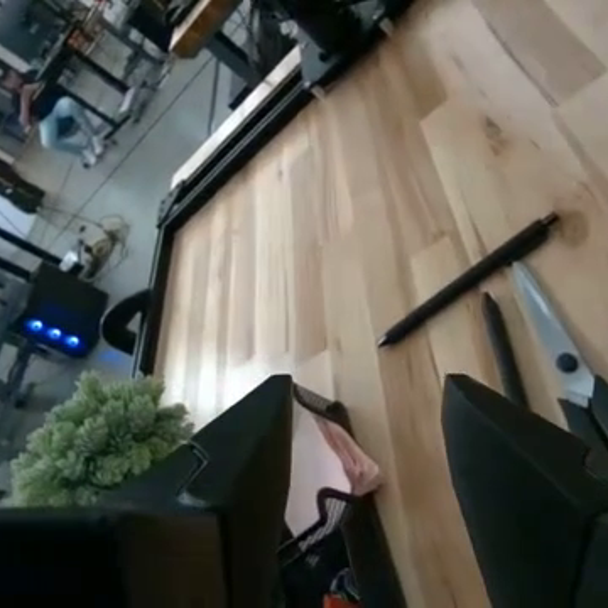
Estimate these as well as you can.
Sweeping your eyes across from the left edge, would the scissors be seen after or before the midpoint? after
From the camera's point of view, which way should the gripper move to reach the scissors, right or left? right
